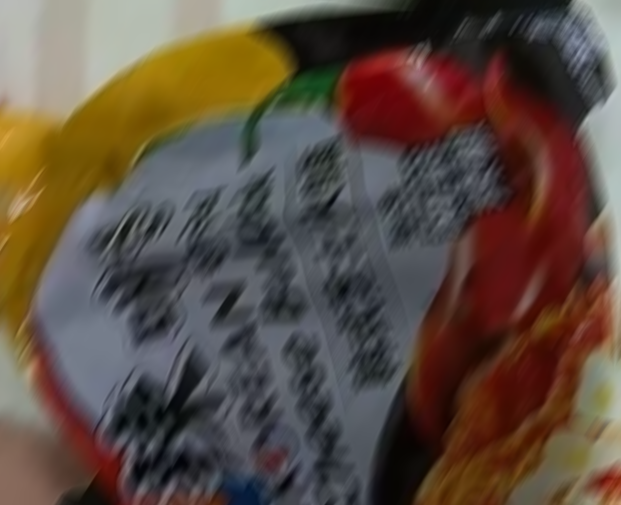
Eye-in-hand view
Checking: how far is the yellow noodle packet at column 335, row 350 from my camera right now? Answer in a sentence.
From the viewpoint of this photo, the yellow noodle packet at column 335, row 350 is 7.4 cm away.
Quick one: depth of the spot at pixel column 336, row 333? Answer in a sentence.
The distance between the lens and the spot at pixel column 336, row 333 is 7.3 cm.
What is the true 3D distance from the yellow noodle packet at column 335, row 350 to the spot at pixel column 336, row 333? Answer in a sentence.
From the yellow noodle packet at column 335, row 350 to the spot at pixel column 336, row 333 it is 0.2 cm.
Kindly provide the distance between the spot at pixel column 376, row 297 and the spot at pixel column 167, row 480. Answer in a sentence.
The real-world distance between the spot at pixel column 376, row 297 and the spot at pixel column 167, row 480 is approximately 4.2 cm.
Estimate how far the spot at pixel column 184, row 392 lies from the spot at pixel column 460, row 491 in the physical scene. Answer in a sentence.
The 3D distance between the spot at pixel column 460, row 491 and the spot at pixel column 184, row 392 comes to 4.0 cm.
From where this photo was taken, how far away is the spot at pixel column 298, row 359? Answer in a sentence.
The z-distance from the camera to the spot at pixel column 298, row 359 is 7.5 cm.
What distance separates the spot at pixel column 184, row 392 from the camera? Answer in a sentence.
The spot at pixel column 184, row 392 has a depth from the camera of 7.8 cm.
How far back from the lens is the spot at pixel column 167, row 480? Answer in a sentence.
The spot at pixel column 167, row 480 appears at a camera distance of 8.1 cm.
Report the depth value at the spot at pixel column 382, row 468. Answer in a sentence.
The spot at pixel column 382, row 468 has a depth from the camera of 7.6 cm.
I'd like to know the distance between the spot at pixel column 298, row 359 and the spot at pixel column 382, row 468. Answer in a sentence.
The spot at pixel column 382, row 468 lies at a distance from the spot at pixel column 298, row 359 of about 1.9 cm.
